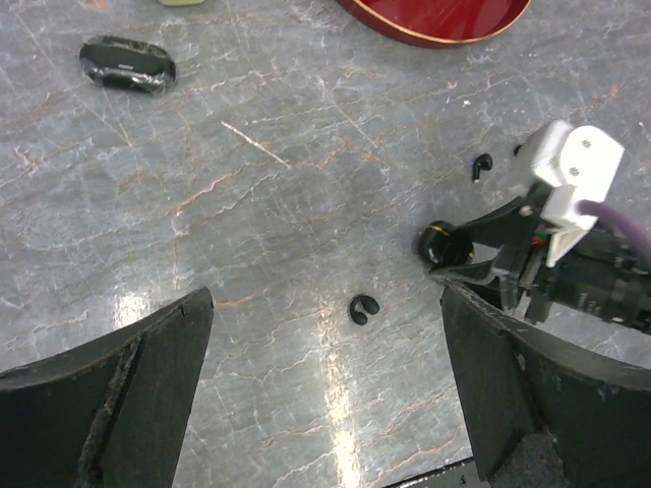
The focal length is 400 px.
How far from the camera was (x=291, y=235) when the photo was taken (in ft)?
1.138

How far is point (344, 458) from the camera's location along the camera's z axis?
0.338 metres

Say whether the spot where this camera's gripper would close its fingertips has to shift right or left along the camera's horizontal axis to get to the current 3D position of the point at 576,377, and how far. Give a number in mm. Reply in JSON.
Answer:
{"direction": "right", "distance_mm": 45}

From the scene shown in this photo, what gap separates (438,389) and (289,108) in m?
0.295

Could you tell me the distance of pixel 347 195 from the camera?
14.46 inches

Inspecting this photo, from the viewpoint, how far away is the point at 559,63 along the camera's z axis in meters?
0.473

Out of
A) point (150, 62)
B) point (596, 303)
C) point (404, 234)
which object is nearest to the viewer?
point (596, 303)

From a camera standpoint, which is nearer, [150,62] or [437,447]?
[150,62]

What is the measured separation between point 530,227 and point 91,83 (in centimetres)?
36.2

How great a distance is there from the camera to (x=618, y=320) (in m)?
0.254

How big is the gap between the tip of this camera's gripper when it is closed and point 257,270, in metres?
0.194

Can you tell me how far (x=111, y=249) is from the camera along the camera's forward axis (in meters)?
0.302

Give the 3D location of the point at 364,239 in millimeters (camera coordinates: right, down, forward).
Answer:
(31, -6, 368)

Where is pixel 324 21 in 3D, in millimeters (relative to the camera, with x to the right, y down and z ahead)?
(-6, -215, 381)

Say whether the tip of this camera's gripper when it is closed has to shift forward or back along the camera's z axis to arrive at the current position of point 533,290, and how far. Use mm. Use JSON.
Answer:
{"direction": "forward", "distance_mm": 105}

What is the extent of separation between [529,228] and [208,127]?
0.274 m

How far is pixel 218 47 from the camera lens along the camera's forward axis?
13.61 inches

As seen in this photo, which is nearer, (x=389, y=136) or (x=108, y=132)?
(x=108, y=132)

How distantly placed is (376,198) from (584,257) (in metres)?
0.178

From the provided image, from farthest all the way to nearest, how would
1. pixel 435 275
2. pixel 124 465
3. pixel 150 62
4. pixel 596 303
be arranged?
pixel 435 275 > pixel 150 62 > pixel 596 303 > pixel 124 465

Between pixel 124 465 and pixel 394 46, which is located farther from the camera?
pixel 394 46

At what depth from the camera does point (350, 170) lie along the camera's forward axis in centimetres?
37.1

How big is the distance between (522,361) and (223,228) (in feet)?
0.912

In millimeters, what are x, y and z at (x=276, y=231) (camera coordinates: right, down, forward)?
(-47, -12, 343)

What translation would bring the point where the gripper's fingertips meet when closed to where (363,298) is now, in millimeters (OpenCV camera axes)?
(30, 28, 205)

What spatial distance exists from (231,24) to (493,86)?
282 millimetres

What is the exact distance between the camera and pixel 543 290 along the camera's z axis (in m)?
0.252
